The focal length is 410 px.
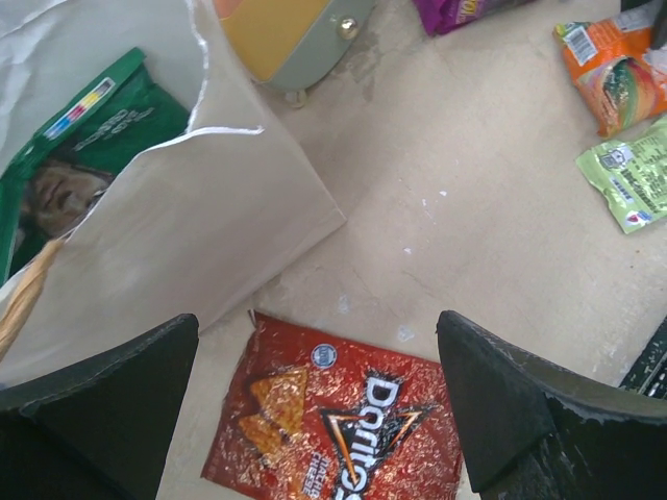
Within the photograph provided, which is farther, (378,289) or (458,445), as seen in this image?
(378,289)

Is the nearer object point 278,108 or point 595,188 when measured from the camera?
point 595,188

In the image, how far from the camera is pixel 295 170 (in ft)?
0.87

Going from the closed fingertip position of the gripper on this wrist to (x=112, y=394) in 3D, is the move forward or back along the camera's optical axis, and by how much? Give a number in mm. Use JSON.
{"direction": "back", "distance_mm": 58}

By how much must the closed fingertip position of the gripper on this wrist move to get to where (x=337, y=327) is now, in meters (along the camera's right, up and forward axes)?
(0.007, -0.052, 0.275)

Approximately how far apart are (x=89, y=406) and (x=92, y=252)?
10.1 cm

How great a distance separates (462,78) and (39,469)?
1.595 ft

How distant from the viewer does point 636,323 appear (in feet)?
1.21

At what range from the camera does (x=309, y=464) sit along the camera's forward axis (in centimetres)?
38.2

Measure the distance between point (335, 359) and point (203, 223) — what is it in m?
0.23

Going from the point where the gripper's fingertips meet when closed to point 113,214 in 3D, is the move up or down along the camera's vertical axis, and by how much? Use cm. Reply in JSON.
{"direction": "up", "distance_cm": 4.0}

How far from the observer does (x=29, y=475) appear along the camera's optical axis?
0.07 m

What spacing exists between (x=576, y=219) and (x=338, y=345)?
0.875 feet

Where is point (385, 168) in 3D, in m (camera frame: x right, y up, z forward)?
(0.051, 0.094, 0.448)

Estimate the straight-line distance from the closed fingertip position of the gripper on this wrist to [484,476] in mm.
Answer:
72

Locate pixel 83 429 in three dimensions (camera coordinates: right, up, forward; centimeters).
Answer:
(-5.1, -3.5, 8.0)

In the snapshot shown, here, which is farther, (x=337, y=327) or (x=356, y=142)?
(x=356, y=142)

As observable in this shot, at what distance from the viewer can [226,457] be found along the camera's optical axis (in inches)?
15.47

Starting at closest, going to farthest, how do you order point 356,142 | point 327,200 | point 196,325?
point 196,325, point 327,200, point 356,142

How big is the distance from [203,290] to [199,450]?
225 millimetres

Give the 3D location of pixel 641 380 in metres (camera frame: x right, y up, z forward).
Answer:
(0.270, -0.113, 0.357)

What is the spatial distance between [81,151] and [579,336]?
1.465 ft

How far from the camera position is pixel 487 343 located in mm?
109

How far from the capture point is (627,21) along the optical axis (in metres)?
0.39

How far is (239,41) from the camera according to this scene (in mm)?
334

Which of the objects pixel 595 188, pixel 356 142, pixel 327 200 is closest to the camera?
pixel 327 200

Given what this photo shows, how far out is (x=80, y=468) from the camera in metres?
0.08
